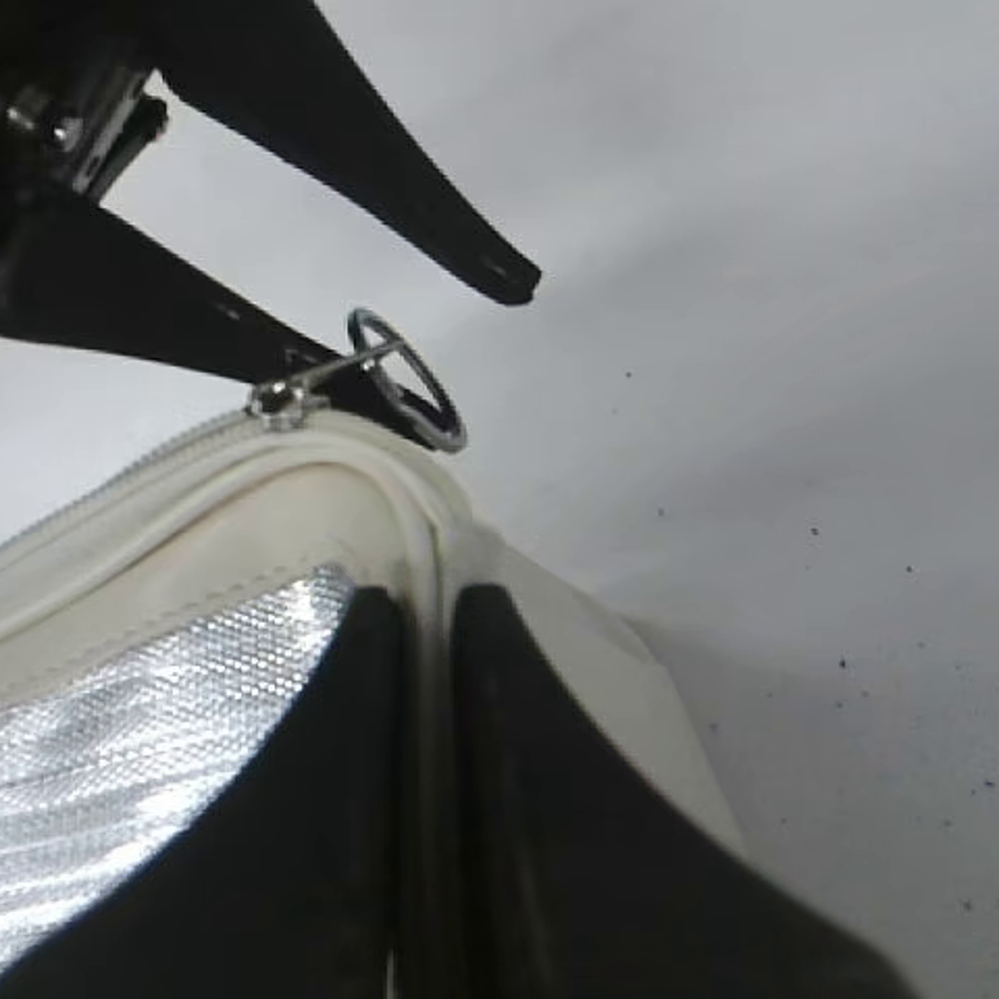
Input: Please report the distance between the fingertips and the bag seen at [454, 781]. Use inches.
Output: The gap between the jaw tips and the bag seen at [454, 781] is about 1.0in.
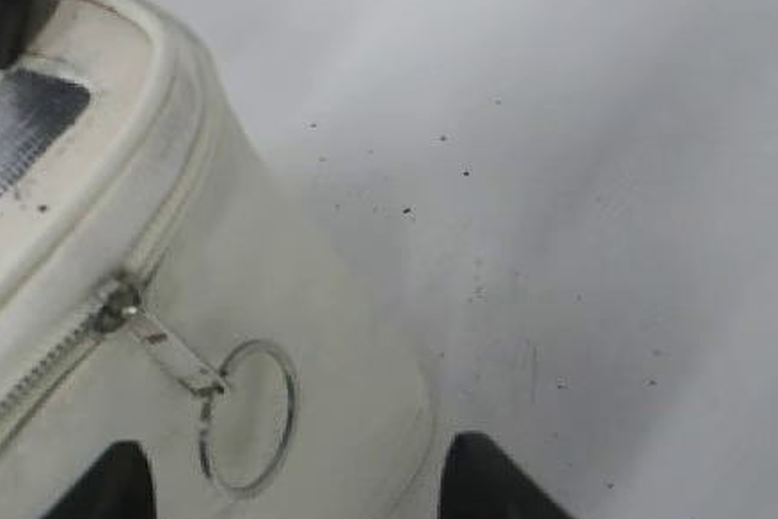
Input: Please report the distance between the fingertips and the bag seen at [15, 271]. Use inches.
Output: The gap between the jaw tips and the bag seen at [15, 271] is about 2.1in.
